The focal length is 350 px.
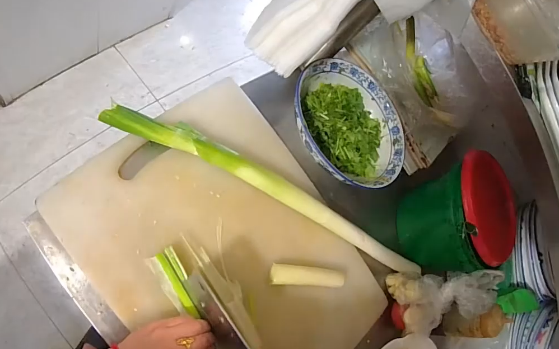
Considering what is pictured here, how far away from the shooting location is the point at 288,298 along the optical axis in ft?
1.443

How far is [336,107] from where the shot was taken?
0.539 metres

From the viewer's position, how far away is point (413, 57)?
566 millimetres

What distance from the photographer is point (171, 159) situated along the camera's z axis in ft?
1.389

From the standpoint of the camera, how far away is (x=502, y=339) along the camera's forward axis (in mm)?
589

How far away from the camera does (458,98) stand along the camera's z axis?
1.900ft

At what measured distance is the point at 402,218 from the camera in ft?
1.946

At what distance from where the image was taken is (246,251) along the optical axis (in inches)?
17.10

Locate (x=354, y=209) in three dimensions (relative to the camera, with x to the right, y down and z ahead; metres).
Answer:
(0.123, 0.053, 0.555)

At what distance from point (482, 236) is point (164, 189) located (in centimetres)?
47.2

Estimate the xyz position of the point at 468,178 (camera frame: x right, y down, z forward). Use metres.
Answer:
(0.289, -0.005, 0.469)

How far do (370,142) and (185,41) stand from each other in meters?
1.107

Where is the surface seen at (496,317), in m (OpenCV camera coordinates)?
(0.367, 0.202, 0.443)

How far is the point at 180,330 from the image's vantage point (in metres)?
0.326
